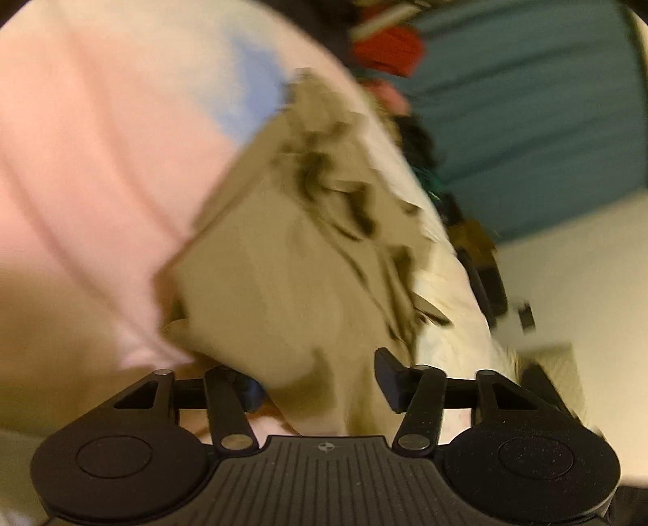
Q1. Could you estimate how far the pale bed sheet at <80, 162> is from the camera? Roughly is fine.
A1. approximately 95 mm

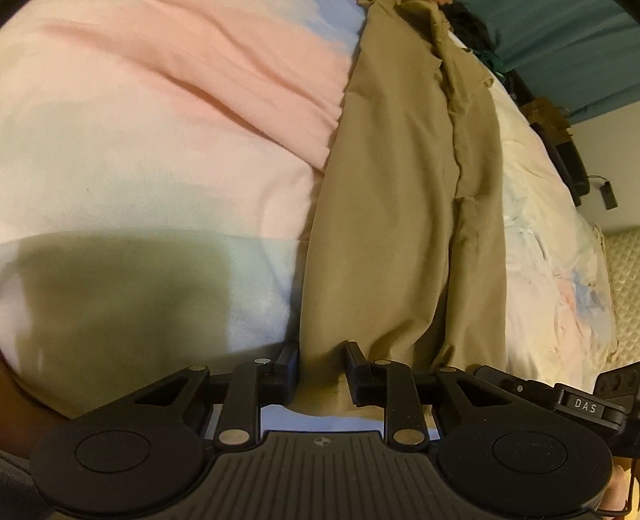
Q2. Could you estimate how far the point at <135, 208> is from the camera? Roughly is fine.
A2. approximately 118 mm

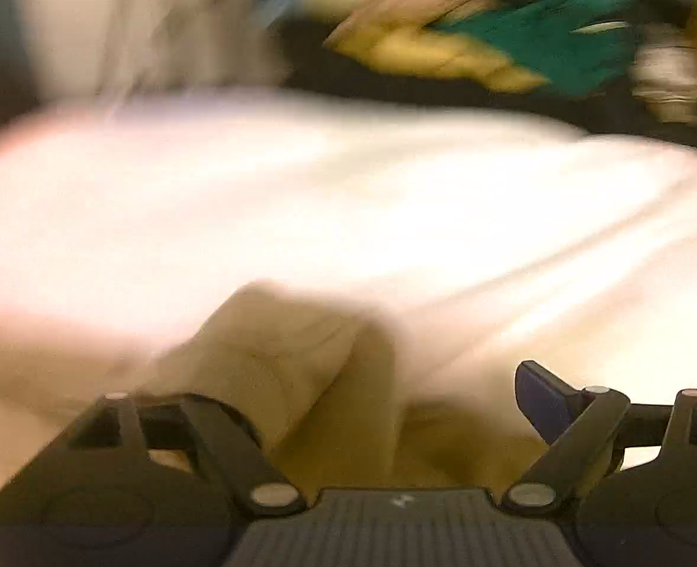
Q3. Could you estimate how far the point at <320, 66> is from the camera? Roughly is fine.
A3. approximately 656 mm

